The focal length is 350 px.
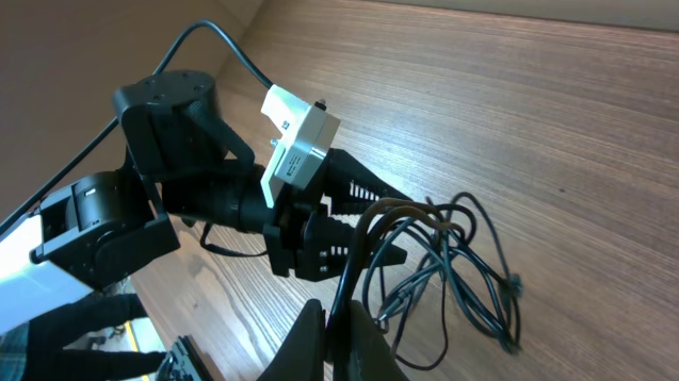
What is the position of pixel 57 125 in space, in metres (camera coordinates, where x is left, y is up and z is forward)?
(0.585, 0.136, 0.704)

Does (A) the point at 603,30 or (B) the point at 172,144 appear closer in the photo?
(B) the point at 172,144

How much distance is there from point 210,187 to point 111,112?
66.0 centimetres

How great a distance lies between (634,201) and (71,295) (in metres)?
0.515

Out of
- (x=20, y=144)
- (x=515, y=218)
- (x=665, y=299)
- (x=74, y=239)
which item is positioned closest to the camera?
(x=74, y=239)

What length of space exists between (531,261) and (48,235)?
0.446 m

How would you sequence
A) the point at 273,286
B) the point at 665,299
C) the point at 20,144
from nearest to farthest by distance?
the point at 665,299
the point at 273,286
the point at 20,144

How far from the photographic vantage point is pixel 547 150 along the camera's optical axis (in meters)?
0.415

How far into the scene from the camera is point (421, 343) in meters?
0.424

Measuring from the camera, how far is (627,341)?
0.327 meters

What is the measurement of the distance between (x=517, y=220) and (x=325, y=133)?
0.982ft

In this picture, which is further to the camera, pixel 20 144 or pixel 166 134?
pixel 20 144

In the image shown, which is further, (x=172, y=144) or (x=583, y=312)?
(x=583, y=312)

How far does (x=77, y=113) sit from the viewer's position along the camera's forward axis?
719 mm

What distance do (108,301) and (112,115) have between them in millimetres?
904

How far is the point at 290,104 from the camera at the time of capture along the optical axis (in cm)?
21.7

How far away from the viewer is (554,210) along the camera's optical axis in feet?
1.286

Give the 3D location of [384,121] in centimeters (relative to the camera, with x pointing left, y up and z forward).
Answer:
(-7.2, 11.1, 55.7)

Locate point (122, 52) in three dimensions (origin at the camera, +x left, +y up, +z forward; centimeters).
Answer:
(46.3, 29.4, 72.5)

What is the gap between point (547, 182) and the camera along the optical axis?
1.326ft

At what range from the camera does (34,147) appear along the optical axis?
0.696m

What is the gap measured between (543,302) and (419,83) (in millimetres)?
349

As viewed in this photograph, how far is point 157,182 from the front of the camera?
262 millimetres
